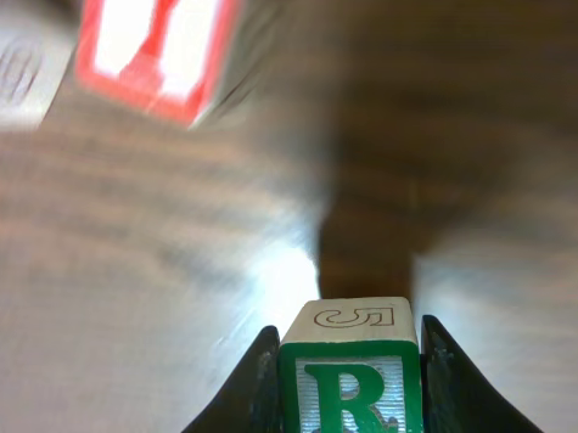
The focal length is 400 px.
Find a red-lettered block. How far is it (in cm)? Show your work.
Position in the image: (161, 45)
Opposite edges: (78, 60), (257, 60)
Size in pixels = 257 − 78 = 179 px
Physical size ≈ 3.7 cm
Depth = focal length × physical size ÷ size in pixels = 400 × 3.7 ÷ 179 = 8.3 cm
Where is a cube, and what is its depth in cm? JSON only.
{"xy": [349, 366], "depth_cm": 8.3}
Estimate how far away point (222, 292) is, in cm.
12.7
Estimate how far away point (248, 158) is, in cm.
11.4
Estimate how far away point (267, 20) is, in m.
0.093
